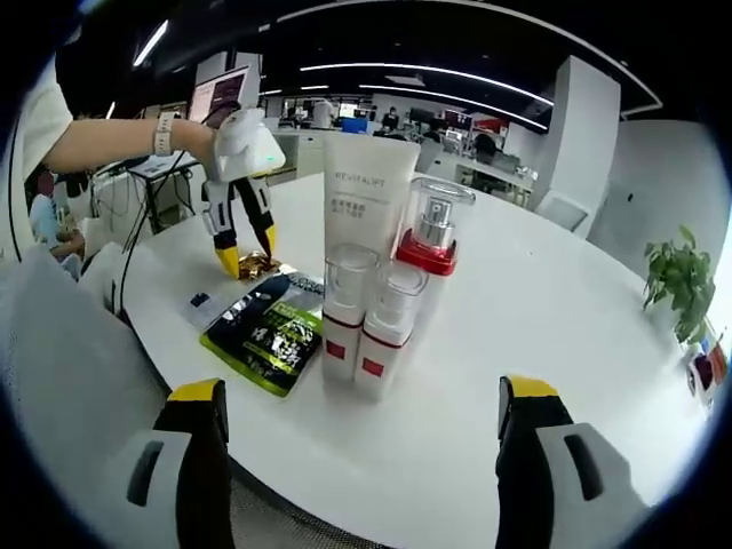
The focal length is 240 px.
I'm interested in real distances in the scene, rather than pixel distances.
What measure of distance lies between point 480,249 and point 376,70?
17.951 feet

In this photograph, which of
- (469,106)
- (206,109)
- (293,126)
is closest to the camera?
(206,109)

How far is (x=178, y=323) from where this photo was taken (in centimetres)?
21.7

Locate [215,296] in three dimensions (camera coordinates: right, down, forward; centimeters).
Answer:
(-18.3, 2.7, 26.1)

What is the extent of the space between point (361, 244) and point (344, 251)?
1.4 cm

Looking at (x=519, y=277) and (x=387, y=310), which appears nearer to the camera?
(x=387, y=310)

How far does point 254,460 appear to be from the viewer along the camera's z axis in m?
0.128

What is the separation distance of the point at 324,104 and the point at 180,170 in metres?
4.601

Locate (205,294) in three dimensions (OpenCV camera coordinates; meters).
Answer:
(-0.200, 0.025, 0.261)

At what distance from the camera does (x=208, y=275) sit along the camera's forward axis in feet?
0.959

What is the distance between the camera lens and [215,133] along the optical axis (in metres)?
0.199

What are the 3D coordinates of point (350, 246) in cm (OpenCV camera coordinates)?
(-0.7, -1.8, 15.1)

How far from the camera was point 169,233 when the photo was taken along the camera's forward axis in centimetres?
37.5

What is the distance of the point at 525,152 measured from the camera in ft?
12.458

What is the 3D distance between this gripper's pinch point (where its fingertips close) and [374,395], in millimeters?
70

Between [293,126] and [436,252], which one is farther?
[293,126]

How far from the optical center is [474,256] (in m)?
0.426

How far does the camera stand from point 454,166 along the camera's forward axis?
209.0 cm

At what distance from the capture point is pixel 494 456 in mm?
140

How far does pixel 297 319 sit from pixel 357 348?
111mm

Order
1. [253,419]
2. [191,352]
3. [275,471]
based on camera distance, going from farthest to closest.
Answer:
[191,352]
[253,419]
[275,471]

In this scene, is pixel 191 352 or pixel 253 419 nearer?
pixel 253 419

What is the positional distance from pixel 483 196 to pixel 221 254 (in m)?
0.999

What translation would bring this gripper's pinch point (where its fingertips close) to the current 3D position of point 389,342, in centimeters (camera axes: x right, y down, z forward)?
(0.5, -1.5, 1.2)

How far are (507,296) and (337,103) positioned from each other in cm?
565.5

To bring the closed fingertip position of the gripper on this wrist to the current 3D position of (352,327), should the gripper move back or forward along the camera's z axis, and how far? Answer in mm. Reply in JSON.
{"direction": "forward", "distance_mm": 21}

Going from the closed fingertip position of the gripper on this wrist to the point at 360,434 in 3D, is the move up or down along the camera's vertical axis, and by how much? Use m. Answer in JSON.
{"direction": "down", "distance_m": 0.070}
